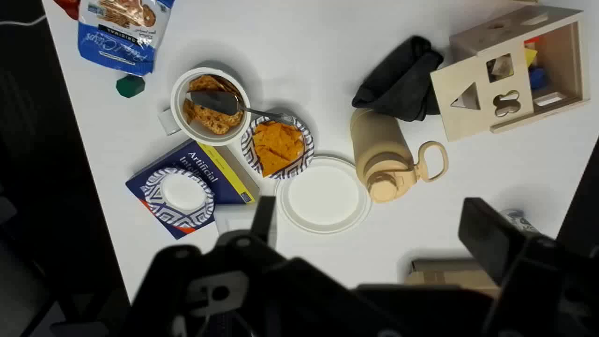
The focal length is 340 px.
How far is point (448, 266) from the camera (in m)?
0.836
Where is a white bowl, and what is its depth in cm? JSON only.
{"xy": [198, 132], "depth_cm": 68.6}
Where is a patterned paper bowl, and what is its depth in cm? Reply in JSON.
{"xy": [296, 167], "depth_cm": 73.8}
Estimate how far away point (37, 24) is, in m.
1.466
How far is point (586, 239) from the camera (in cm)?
152.5
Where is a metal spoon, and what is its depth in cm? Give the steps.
Location: (219, 101)
Endpoints: (188, 91), (293, 123)
Apparent span = sqrt((293 - 188)^2 + (123 - 91)^2) = 110 px
Physical span: about 21.2 cm
Depth = focal length * physical span / apparent span = 340 * 21.2 / 110 = 65.5 cm
